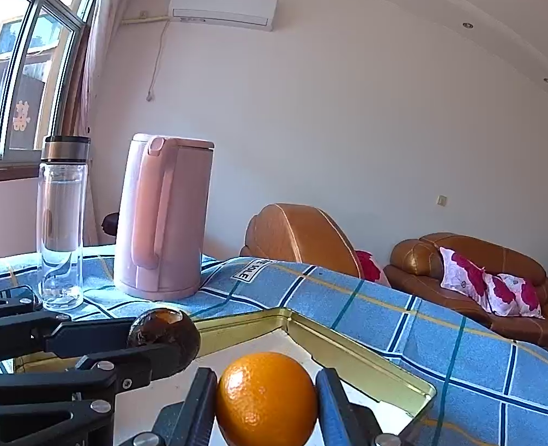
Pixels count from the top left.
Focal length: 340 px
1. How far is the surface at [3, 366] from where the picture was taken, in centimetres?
About 19 centimetres
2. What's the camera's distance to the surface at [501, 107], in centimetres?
About 264 centimetres
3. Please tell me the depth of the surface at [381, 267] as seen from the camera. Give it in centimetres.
About 269 centimetres
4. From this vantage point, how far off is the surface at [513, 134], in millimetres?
About 2686 millimetres
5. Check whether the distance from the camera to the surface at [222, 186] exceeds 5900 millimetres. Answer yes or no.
No
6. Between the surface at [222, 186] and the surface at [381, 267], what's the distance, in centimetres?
About 144 centimetres
